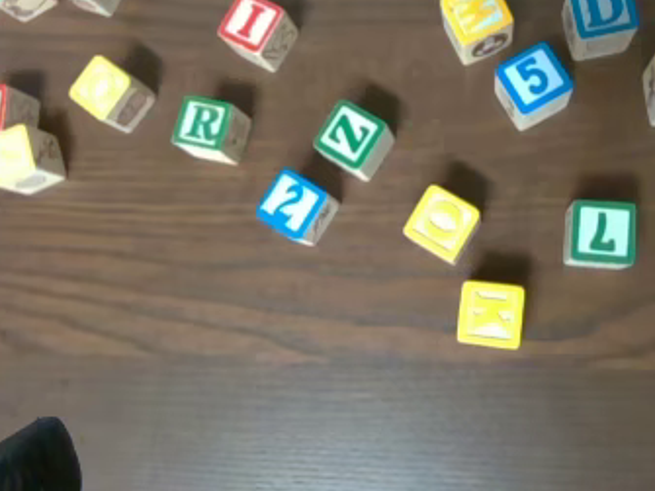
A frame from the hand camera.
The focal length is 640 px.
Comparing how far the point at (507, 294) and the point at (71, 357) are from the camera, the nearer is the point at (507, 294).
